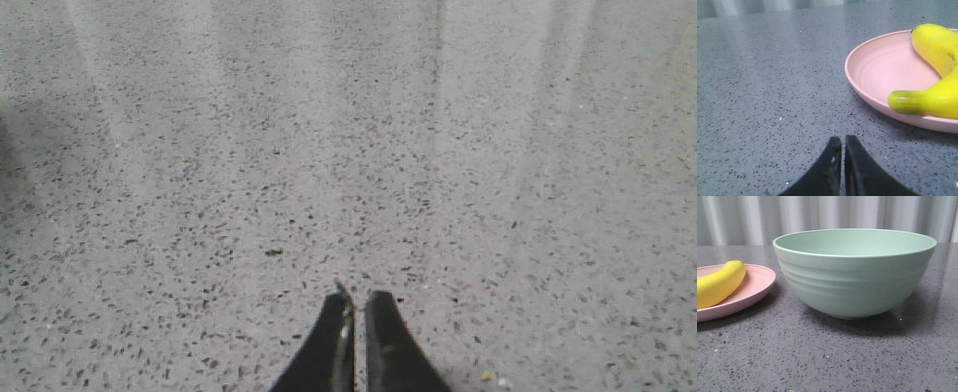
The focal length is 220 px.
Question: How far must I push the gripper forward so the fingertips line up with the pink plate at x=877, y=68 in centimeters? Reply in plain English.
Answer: 17.6 cm in the pointing direction.

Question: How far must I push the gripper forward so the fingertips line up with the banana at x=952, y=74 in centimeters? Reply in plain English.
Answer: 7.8 cm in the pointing direction.

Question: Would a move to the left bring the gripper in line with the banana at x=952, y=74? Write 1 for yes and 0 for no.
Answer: 0

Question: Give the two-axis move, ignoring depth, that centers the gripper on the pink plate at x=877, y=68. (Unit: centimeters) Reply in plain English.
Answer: Roughly 4.8 cm to the right and 1.1 cm up.

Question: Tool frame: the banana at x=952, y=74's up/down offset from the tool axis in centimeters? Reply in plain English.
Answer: It's 2.7 cm up.

